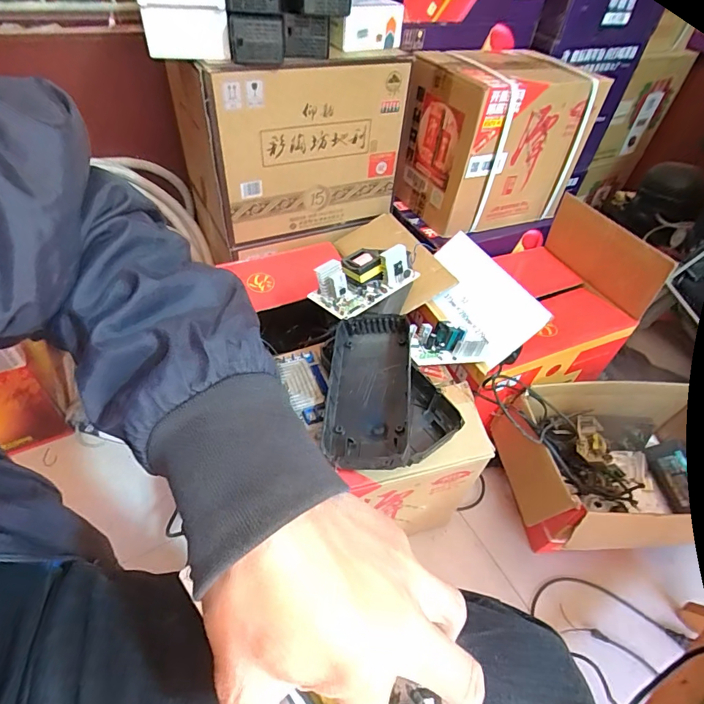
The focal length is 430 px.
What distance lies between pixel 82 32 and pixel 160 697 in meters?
1.057

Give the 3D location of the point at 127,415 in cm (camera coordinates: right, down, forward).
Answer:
(-10.2, 2.9, 19.4)

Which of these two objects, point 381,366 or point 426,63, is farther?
point 426,63

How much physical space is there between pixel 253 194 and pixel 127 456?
591 mm

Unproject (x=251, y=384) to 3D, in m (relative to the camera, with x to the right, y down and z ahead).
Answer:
(-0.051, 0.016, 0.216)

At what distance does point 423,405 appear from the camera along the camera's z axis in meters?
0.616

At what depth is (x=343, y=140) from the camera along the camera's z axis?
0.806 metres

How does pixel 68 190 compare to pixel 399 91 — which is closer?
pixel 68 190

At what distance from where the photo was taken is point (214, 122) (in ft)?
2.254

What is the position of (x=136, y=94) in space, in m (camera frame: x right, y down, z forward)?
(-0.445, -0.531, 0.879)

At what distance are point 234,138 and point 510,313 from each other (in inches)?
21.57

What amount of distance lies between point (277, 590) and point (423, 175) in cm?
89.0

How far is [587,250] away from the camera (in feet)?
2.890

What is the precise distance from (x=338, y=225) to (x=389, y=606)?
85.1 centimetres

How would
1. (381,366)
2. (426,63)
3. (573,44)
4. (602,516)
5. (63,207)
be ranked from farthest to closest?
(573,44)
(426,63)
(602,516)
(381,366)
(63,207)

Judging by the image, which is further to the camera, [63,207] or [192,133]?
[192,133]

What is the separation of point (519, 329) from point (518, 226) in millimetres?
364

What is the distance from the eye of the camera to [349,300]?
69.0 centimetres

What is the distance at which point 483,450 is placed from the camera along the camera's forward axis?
0.595 meters

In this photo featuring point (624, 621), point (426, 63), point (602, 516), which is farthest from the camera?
point (426, 63)

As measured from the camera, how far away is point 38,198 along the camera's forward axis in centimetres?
20.3

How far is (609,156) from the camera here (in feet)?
4.259

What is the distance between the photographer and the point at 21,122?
8.23 inches
